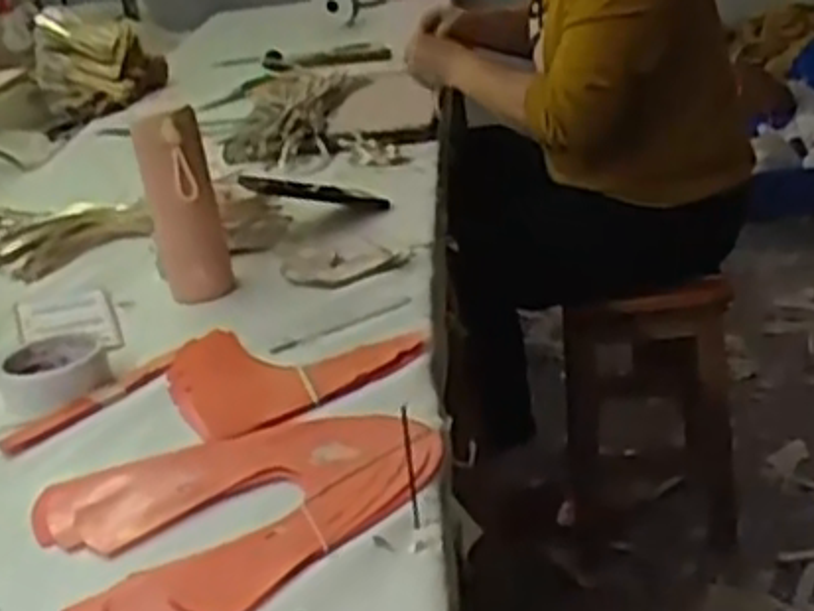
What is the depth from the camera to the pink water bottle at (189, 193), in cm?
116.1
